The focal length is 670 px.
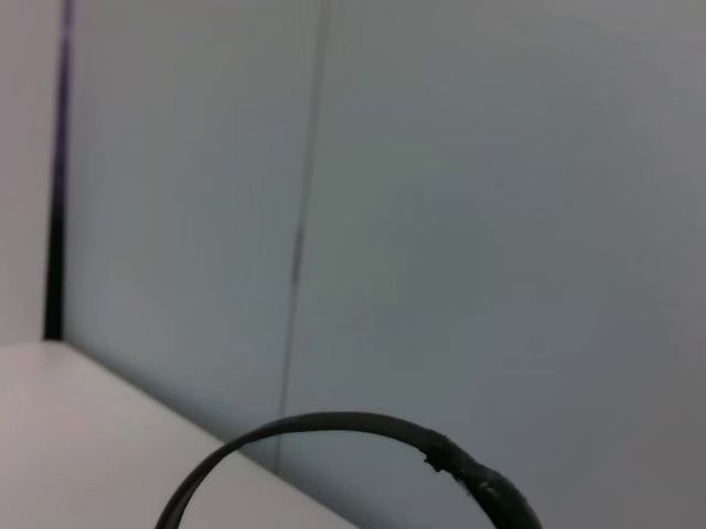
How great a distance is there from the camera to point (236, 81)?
573 millimetres

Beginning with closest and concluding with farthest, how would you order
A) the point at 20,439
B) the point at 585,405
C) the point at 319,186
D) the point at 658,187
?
the point at 658,187, the point at 585,405, the point at 319,186, the point at 20,439

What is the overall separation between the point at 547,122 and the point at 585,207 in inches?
2.13

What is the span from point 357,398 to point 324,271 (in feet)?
0.33

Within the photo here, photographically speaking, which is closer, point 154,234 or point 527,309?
point 527,309

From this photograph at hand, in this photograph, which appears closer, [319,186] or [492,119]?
[492,119]

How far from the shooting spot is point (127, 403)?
67.6 cm

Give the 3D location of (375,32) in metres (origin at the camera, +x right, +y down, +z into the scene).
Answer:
(0.011, -0.163, 0.469)

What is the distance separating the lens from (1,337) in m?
0.78

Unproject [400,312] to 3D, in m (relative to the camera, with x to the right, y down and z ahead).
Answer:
(0.029, 0.033, 0.474)

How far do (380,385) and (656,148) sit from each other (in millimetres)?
251

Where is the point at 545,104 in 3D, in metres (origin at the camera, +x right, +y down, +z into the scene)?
(0.107, -0.093, 0.387)

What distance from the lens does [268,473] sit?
0.57m

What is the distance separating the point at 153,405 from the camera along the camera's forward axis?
68.1 cm

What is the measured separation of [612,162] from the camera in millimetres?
363

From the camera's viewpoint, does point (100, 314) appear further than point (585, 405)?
Yes

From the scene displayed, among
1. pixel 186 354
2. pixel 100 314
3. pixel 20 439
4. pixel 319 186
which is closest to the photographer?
pixel 319 186

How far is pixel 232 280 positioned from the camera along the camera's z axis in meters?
0.60

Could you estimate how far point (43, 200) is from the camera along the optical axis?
30.71 inches

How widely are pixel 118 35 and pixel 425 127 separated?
40.3 cm

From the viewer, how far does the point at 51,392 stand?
26.95 inches

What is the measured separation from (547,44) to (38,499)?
1.528ft

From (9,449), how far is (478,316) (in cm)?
40.9
